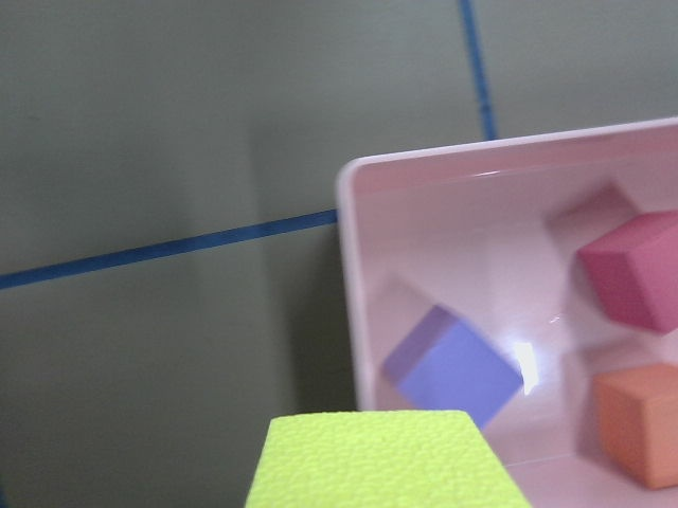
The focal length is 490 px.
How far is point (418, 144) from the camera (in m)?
0.37
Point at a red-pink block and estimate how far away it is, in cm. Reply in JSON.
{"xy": [631, 261], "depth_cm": 32.6}
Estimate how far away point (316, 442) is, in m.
0.12
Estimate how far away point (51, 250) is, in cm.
35.2
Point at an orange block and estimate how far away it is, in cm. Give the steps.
Position in the image: (637, 399)
Opposite edges: (636, 368), (636, 477)
Apparent span = 477 - 368 = 109 px
Real span: about 7.8 cm
Distance = focal length * real span / apparent span = 490 * 7.8 / 109 = 35.1 cm
